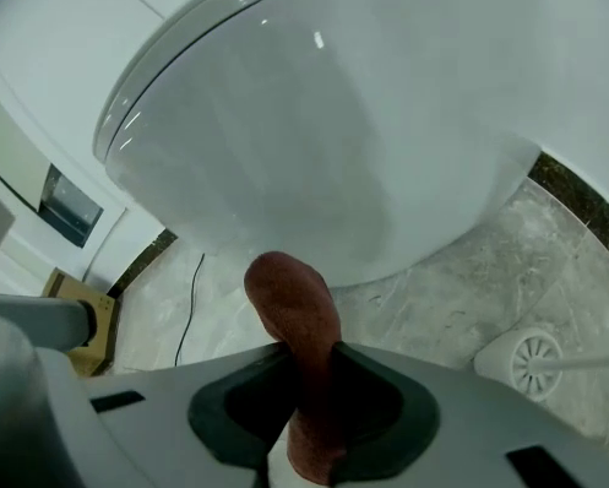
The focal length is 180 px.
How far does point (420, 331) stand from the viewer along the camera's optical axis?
27.1cm

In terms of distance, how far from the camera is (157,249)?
1024mm

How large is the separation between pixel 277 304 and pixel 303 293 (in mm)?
16

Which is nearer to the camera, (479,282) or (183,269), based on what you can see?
(479,282)

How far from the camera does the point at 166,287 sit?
2.582ft

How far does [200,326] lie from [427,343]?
62.4cm

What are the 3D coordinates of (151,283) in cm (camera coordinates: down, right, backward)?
(21.9, -89.4, -90.6)

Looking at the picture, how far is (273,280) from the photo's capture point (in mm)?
109

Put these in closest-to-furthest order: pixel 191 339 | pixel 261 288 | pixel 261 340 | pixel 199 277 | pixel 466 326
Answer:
pixel 261 288 < pixel 466 326 < pixel 261 340 < pixel 191 339 < pixel 199 277

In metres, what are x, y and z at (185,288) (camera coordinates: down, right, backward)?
(0.179, -0.494, -0.690)

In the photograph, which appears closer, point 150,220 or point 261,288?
point 261,288

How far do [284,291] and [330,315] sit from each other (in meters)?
0.03

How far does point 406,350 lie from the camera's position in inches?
10.49

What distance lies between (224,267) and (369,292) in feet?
1.65

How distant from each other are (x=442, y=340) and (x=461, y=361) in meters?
0.05

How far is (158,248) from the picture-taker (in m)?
1.02

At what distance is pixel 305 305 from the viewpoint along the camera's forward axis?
0.10 m

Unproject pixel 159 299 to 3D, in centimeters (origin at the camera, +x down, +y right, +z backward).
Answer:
(25.9, -70.3, -75.8)

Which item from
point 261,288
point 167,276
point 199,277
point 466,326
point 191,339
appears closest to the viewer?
point 261,288

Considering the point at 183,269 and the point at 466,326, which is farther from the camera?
the point at 183,269

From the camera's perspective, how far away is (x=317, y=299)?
0.10 m

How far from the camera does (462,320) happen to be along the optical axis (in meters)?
0.24

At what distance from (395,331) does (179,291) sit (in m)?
0.81
